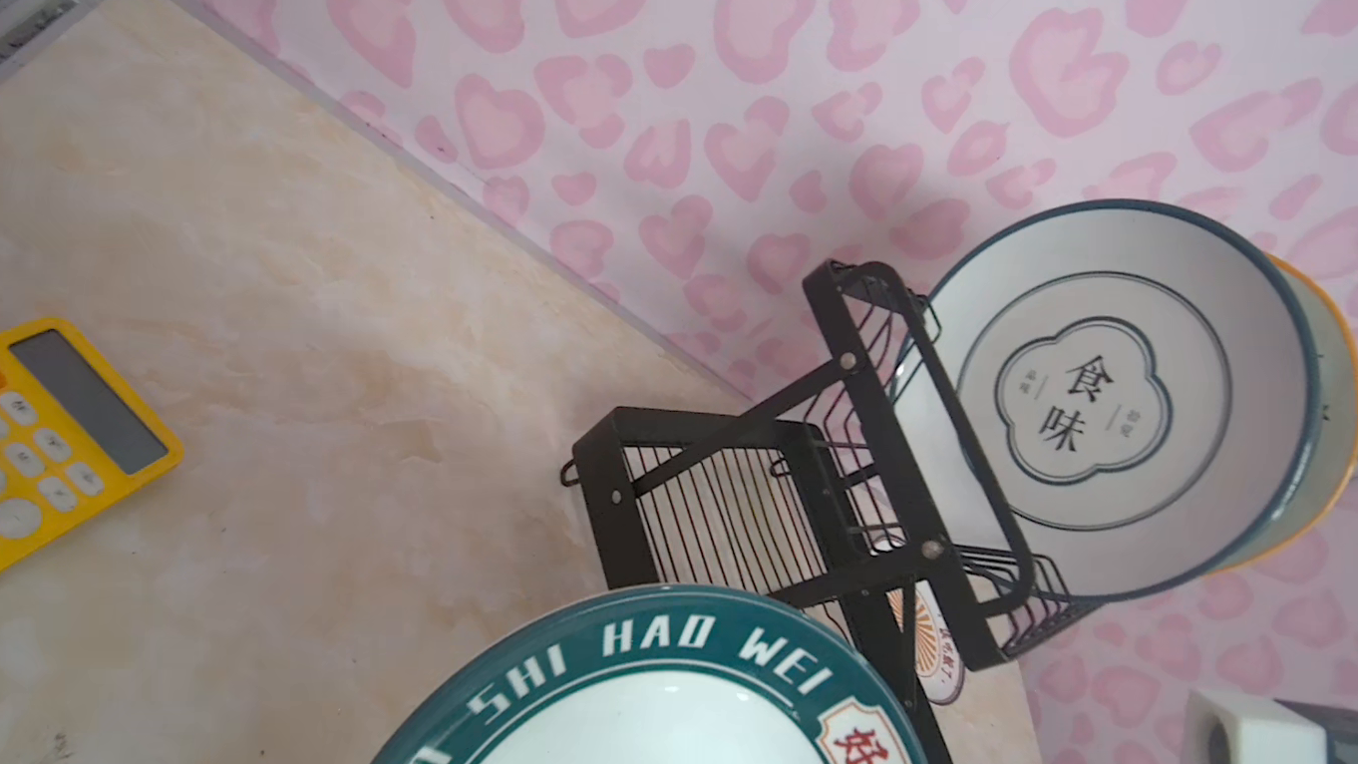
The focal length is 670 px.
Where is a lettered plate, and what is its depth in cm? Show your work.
Position in the image: (1128, 359)
Opposite edges: (1065, 207), (1219, 560)
Span in pixels = √((1219 − 1065)² + (560 − 207)²) = 385 px
Physical span ≈ 18.3 cm
Distance = focal length × physical span / span in pixels = 670 × 18.3 / 385 = 31.8 cm
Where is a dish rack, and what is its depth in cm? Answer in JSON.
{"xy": [776, 501], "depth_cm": 66.2}
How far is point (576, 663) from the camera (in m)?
0.19
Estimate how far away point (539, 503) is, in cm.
48.6
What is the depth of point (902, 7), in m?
0.47
